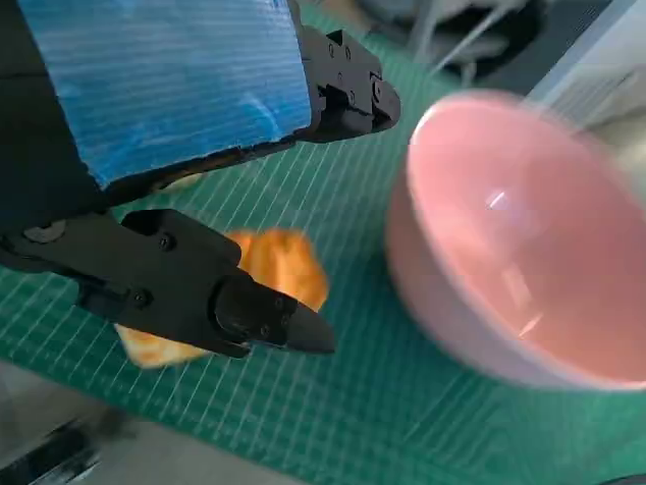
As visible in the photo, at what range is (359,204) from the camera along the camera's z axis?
30.5 cm

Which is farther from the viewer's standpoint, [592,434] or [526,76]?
[526,76]

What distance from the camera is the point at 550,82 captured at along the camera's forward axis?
94.7 cm

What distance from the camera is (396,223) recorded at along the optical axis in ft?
0.727

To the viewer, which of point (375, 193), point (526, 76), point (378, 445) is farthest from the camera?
point (526, 76)

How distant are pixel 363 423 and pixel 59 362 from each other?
161 mm

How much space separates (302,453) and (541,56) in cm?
104.9

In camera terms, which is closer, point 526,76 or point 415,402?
point 415,402

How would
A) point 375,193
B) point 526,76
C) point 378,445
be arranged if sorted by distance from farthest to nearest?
1. point 526,76
2. point 375,193
3. point 378,445

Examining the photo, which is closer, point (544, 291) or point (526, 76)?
point (544, 291)

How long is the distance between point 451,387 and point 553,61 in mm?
953

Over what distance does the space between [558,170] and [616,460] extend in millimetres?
202

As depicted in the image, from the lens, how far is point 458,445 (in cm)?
23.7

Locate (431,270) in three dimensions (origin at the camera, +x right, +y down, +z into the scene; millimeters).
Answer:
(53, 14, 195)

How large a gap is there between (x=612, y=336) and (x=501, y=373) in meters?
0.080

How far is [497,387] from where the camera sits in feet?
0.873

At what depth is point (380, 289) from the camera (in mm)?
274

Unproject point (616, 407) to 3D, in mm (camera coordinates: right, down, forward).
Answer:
(216, 121, 291)

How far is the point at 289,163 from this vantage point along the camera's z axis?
30.6 cm

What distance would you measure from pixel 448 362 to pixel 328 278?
97 mm

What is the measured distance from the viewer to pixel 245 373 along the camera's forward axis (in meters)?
0.218

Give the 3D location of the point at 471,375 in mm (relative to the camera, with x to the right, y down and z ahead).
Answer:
(98, 88, 264)

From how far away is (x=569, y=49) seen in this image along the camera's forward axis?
2.929 feet
